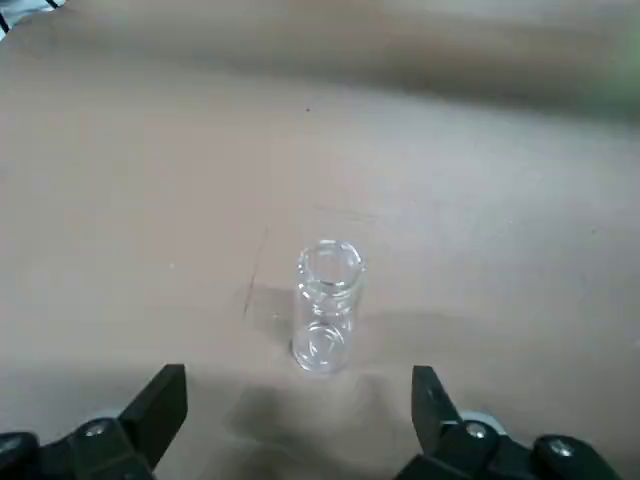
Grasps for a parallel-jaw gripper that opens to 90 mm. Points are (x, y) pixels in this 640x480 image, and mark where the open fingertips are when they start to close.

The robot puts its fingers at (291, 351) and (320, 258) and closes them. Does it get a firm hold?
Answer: Yes

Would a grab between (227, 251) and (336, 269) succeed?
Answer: No

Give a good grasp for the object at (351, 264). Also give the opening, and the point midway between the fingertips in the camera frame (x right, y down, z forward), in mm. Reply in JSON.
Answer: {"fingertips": [[275, 311], [374, 313]], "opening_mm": 49, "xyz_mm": [2, 33, 194]}

